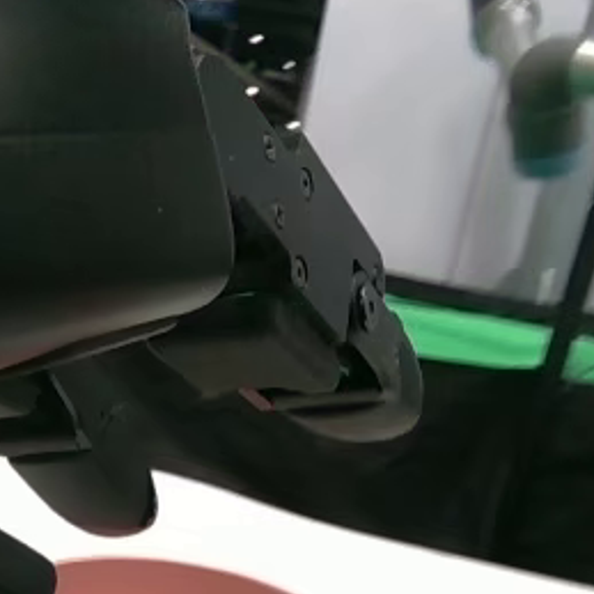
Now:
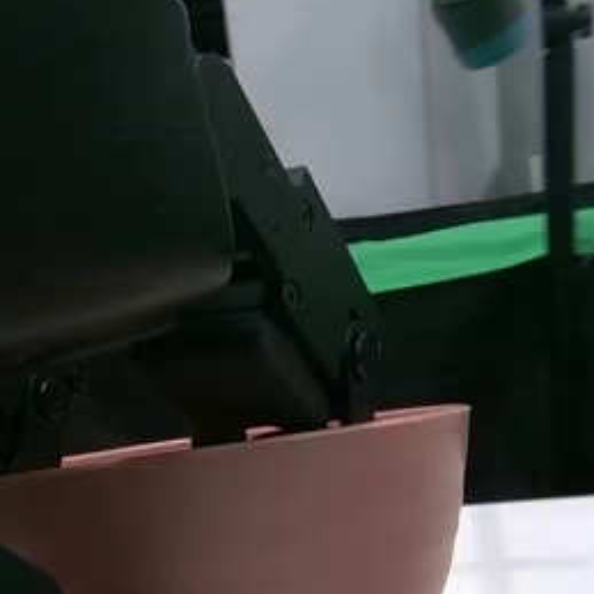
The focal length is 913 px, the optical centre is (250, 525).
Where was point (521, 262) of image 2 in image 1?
[517, 368]
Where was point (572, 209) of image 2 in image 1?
[572, 337]
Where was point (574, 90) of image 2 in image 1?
out of view
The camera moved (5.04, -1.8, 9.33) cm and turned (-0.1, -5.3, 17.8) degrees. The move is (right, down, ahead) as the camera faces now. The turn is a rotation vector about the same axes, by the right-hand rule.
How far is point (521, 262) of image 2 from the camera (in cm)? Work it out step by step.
In image 1: (517, 368)
Lens distortion: small
With the camera's turn undone = (517, 368) rotated by (0.1, 5.3, -17.8) degrees = (546, 272)
Disparity in x = 546 - 521 = 25 px
Pixels from centre = 546 - 250 = 296 px
Depth = (focal length · move right - pixels from centre · move ahead) / disparity = (913 · 5.04 - 296 · 9.33) / 25 = (4601.52 - 2761.68) / 25 = 1839.84 / 25 = 73.6 cm
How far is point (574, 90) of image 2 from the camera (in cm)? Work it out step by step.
In image 1: out of view, so can't triangulate
Depth ≈ 70.8 cm
